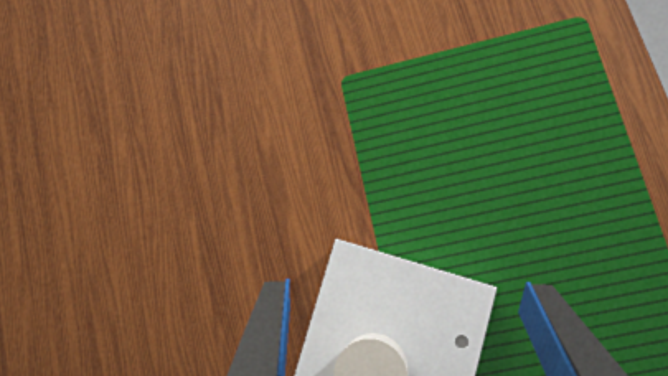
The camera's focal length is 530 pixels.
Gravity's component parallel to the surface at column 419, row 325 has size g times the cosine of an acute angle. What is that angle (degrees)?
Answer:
90°
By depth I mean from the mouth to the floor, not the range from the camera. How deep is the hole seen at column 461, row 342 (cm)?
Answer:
0.5 cm
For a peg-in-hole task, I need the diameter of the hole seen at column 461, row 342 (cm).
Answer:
1.0 cm
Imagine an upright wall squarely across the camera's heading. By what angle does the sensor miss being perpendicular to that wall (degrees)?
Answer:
13°
